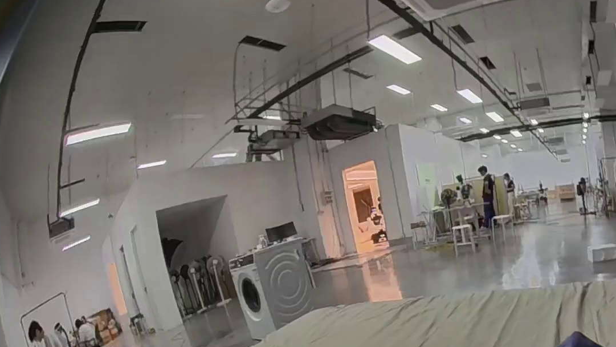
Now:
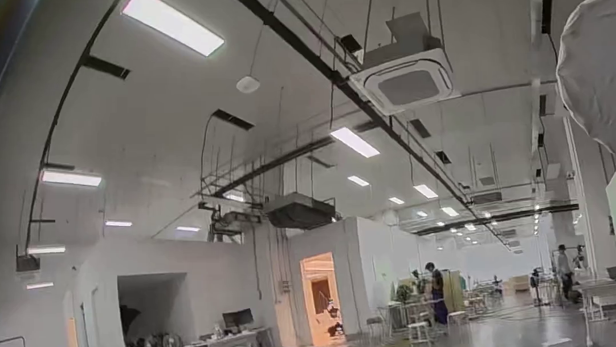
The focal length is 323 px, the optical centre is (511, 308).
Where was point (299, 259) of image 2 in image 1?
[341, 170]
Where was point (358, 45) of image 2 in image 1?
out of view
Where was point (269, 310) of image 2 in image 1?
[312, 221]
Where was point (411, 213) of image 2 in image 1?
[455, 120]
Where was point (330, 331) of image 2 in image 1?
[374, 238]
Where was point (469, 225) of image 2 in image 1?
[514, 131]
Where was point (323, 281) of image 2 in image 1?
[366, 190]
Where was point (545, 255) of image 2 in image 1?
[593, 165]
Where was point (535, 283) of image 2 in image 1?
[582, 191]
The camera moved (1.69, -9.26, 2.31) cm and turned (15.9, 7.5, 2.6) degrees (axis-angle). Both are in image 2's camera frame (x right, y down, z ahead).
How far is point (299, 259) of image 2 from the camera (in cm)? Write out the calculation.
Match in image 1: (341, 170)
Lens distortion: too large to triangulate
Depth ≈ 713.0 cm
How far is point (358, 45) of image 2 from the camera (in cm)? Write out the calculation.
Match in image 1: out of view, so can't triangulate
Depth ≈ 383.8 cm
